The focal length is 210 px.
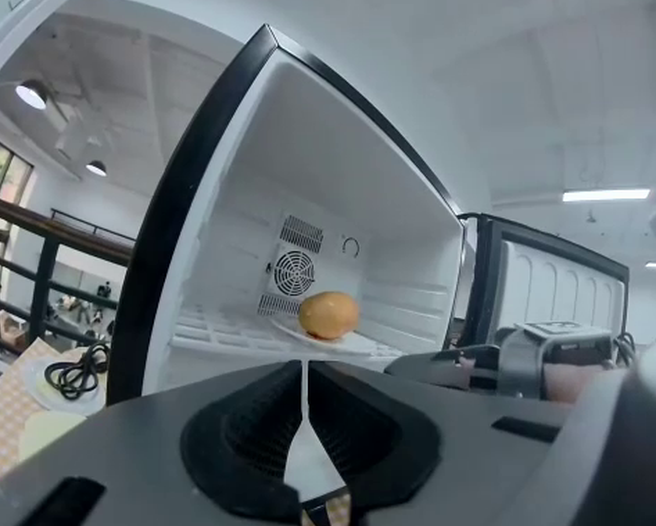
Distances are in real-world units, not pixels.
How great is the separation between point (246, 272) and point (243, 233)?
0.210ft

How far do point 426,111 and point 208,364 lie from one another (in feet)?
8.110

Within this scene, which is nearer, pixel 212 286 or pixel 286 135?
pixel 286 135

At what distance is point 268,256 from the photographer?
0.346 m

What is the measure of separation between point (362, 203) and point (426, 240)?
0.484 feet

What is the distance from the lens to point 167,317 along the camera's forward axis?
0.317ft

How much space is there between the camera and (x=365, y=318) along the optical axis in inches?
17.35

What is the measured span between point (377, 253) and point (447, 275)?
0.162 meters

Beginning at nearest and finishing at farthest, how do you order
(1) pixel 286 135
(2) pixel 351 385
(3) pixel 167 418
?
(3) pixel 167 418
(2) pixel 351 385
(1) pixel 286 135

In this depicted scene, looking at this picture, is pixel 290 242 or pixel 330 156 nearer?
pixel 330 156

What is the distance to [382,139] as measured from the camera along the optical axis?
7.91 inches

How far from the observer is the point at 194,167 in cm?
10.0

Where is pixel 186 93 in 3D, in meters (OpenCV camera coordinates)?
(-1.485, -1.852, 1.575)

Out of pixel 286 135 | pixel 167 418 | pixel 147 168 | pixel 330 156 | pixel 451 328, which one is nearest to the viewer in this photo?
pixel 167 418

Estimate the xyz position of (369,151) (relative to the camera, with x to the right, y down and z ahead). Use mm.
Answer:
(49, -126, 221)

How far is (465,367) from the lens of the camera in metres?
0.149

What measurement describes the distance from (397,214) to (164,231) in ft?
1.087

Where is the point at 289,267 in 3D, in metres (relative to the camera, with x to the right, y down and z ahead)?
(-0.070, 0.008, 0.371)

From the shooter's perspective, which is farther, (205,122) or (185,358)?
(185,358)

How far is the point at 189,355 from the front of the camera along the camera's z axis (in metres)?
0.137

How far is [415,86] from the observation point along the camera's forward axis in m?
1.628

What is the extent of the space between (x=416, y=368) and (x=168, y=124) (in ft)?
10.852

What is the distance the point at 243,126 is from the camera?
0.118 meters
